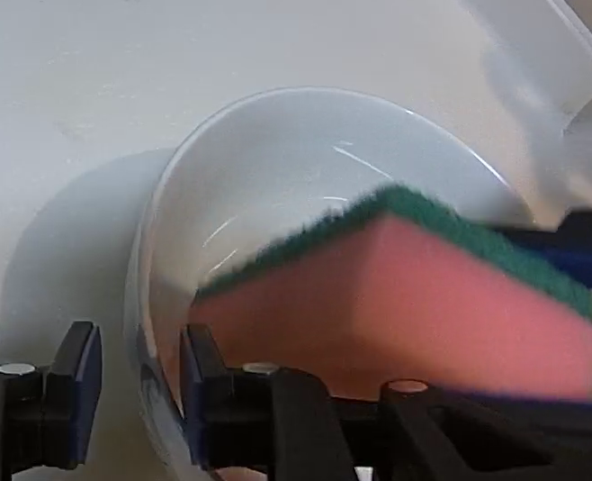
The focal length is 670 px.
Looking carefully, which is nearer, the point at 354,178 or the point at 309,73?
the point at 354,178

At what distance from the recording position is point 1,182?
236 mm

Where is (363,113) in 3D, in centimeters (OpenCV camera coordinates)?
(2.3, -4.1, 22.5)

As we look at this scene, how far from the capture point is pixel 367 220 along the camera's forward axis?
0.144 m

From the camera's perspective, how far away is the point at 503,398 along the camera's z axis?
0.144 meters

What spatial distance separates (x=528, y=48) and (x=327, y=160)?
0.276 metres

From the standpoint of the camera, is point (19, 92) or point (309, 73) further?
point (309, 73)

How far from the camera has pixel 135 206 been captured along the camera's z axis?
0.257 metres

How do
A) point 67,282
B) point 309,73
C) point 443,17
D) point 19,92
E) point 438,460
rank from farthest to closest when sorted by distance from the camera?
point 443,17, point 309,73, point 19,92, point 67,282, point 438,460

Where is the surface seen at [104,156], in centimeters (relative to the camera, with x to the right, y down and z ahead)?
(-7.6, -3.4, 26.3)

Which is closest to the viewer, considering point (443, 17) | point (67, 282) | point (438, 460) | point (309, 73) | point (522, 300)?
point (438, 460)

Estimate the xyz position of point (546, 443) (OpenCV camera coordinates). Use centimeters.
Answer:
(3.4, 2.6, 8.3)

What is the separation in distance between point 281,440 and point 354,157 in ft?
0.533

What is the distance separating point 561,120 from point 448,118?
0.352ft

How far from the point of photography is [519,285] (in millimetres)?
148

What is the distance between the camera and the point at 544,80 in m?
0.436

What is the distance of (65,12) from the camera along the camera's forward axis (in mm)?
297

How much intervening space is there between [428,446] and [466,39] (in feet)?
1.346

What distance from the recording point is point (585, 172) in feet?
1.391

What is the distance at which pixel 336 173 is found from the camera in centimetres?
23.6

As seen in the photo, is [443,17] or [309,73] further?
[443,17]

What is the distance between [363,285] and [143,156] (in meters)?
0.158

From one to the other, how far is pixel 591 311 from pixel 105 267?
16.3cm
